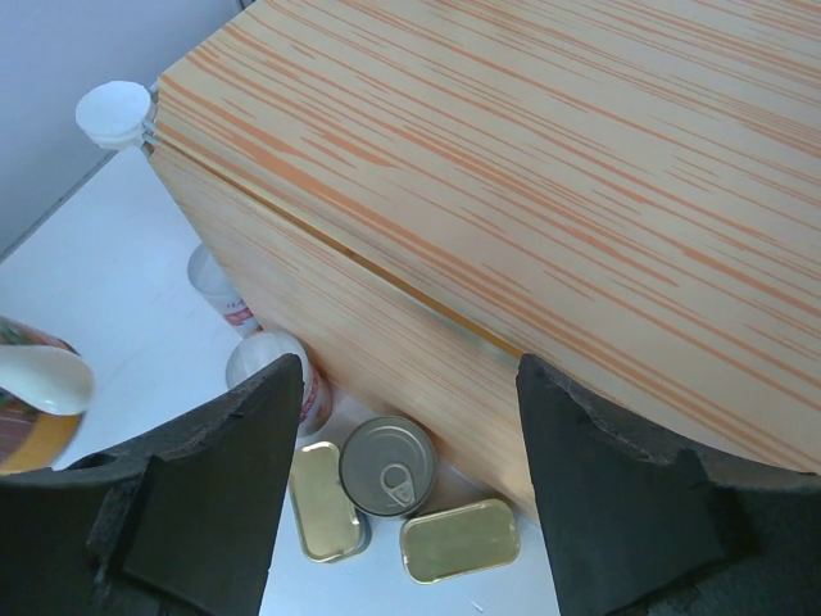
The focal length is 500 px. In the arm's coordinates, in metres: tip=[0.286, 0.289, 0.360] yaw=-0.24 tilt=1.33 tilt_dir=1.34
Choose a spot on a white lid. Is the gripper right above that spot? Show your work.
White lid: pixel (112, 112)
Where the gripper would land: (424, 470)
Offset right in the image ≈ -0.147 m
Offset up in the image ≈ 0.140 m
Image right, in the arm's axes = (cos(yaw), sin(yaw)) = (cos(-0.24), sin(-0.24)) = (0.971, -0.238)
Image up, in the arm's axes = (-sin(yaw), cos(yaw)) = (0.238, 0.971)
Move = offset right × image right + offset up × image up = -0.147 × (0.971, -0.238) + 0.140 × (0.238, 0.971) = (-0.109, 0.171) m
Goal = tip + move = (0.286, 0.289) + (-0.109, 0.171) = (0.177, 0.460) m
Length of the move = √((-0.109)² + 0.171²) = 0.203 m
Lined up (within 0.02 m)? 0.203 ≥ 0.02, so no
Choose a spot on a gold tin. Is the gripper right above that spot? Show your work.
Gold tin: pixel (475, 538)
Where the gripper would land: (424, 470)
Offset right in the image ≈ 0.040 m
Offset up in the image ≈ -0.047 m
Image right, in the arm's axes = (cos(yaw), sin(yaw)) = (cos(-0.24), sin(-0.24)) = (0.971, -0.238)
Image up, in the arm's axes = (-sin(yaw), cos(yaw)) = (0.238, 0.971)
Move = offset right × image right + offset up × image up = 0.040 × (0.971, -0.238) + (-0.047) × (0.238, 0.971) = (0.028, -0.055) m
Goal = tip + move = (0.286, 0.289) + (0.028, -0.055) = (0.314, 0.234) m
Length of the move = √(0.028² + (-0.055)²) = 0.062 m
Lined up (within 0.02 m)? 0.062 ≥ 0.02, so no
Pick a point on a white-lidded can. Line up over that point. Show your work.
White-lidded can: pixel (263, 347)
Where the gripper would land: (424, 470)
Offset right in the image ≈ -0.129 m
Offset up in the image ≈ 0.094 m
Image right, in the arm's axes = (cos(yaw), sin(yaw)) = (cos(-0.24), sin(-0.24)) = (0.971, -0.238)
Image up, in the arm's axes = (-sin(yaw), cos(yaw)) = (0.238, 0.971)
Move = offset right × image right + offset up × image up = -0.129 × (0.971, -0.238) + 0.094 × (0.238, 0.971) = (-0.103, 0.122) m
Goal = tip + move = (0.286, 0.289) + (-0.103, 0.122) = (0.183, 0.411) m
Length of the move = √((-0.103)² + 0.122²) = 0.160 m
Already lined up (within 0.02 m)? 0.160 ≥ 0.02, so no
